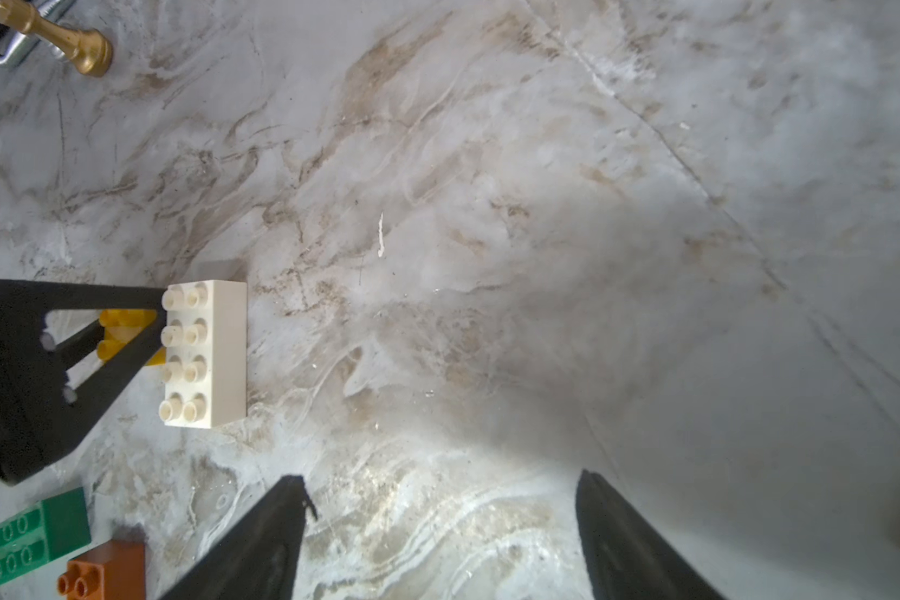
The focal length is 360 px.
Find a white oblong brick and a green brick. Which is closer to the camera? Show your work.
White oblong brick: pixel (207, 353), depth: about 16.8 cm
Green brick: pixel (38, 534), depth: about 20.7 cm
Comparison: 16.8 < 20.7
Answer: white oblong brick
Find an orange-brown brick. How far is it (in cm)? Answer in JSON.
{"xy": [105, 579], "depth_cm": 18.5}
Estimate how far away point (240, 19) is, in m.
0.20
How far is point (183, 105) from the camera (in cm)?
21.6
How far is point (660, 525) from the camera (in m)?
0.12
